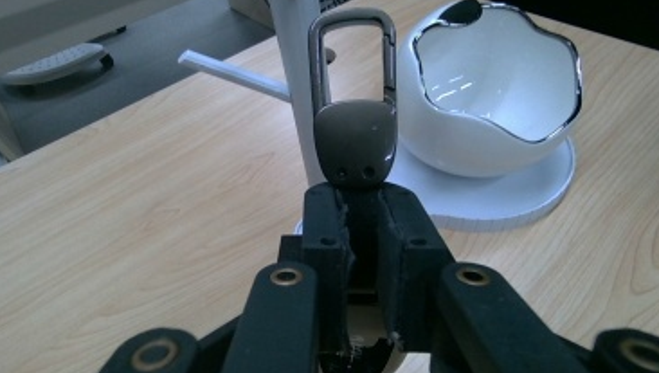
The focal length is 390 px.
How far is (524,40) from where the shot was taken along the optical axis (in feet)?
1.01

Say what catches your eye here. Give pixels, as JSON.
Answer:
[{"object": "carabiner keyring", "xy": [354, 103]}]

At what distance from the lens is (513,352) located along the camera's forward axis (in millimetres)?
55

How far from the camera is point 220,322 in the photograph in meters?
0.26

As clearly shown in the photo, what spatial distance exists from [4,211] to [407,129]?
36.5 centimetres

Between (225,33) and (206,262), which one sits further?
(225,33)

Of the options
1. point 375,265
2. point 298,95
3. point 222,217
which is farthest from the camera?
point 222,217

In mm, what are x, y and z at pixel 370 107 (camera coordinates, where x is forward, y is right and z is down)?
(101, 10, -20)

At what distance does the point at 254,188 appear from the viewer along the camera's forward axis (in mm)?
337

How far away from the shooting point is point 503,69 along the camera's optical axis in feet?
1.07

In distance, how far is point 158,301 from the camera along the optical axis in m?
0.27

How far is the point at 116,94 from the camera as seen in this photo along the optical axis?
1.57 meters

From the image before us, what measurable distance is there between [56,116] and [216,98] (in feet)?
4.71

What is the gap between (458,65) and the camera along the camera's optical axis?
32.7cm

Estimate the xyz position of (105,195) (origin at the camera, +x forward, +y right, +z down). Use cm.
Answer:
(34.8, -20.4, 0.8)

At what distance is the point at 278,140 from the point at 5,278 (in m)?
0.25

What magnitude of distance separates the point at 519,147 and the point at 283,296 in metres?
0.22

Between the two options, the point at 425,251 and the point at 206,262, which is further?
the point at 206,262
